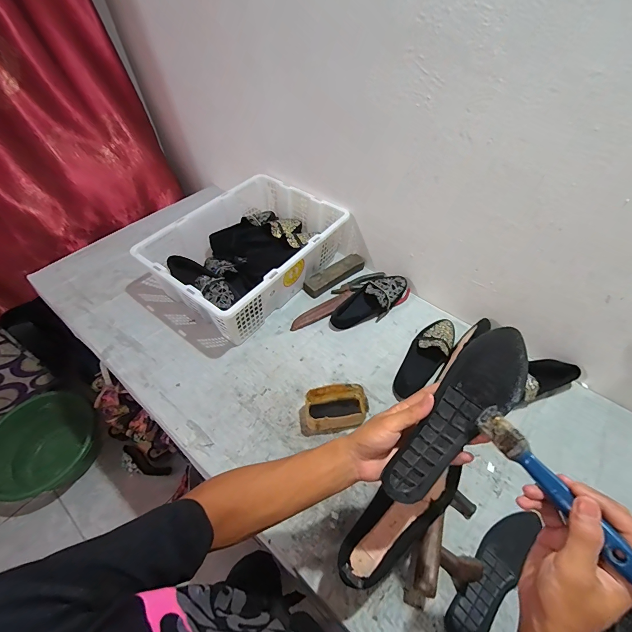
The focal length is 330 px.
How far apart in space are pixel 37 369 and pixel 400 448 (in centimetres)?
157.0

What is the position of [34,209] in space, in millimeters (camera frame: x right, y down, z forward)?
(-948, -357, 1118)

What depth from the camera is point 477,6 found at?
504 millimetres

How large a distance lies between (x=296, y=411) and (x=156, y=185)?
3.554 ft

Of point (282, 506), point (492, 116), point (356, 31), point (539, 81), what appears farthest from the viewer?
point (356, 31)

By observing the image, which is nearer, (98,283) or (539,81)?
(539,81)

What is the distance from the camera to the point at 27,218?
1.11m

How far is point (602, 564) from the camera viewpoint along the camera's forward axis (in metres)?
0.27

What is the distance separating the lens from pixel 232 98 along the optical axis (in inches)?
57.39

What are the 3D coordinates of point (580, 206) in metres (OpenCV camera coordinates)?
(0.458, -0.190, 0.575)

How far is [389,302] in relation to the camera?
0.87m

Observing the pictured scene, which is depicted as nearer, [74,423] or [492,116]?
[492,116]

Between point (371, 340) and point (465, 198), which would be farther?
point (371, 340)

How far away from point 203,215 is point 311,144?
101.7 centimetres

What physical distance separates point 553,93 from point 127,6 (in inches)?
55.83

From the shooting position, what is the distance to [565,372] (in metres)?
0.75

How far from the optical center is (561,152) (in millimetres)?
549

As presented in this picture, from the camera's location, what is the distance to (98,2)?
109.0 centimetres

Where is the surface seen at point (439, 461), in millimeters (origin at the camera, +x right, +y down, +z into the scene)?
(139, 164, 374)

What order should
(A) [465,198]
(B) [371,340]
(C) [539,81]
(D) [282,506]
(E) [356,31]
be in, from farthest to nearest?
(E) [356,31], (B) [371,340], (A) [465,198], (C) [539,81], (D) [282,506]

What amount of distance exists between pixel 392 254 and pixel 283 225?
0.34 metres

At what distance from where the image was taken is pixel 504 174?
0.63 metres

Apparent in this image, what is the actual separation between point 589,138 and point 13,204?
149.9cm
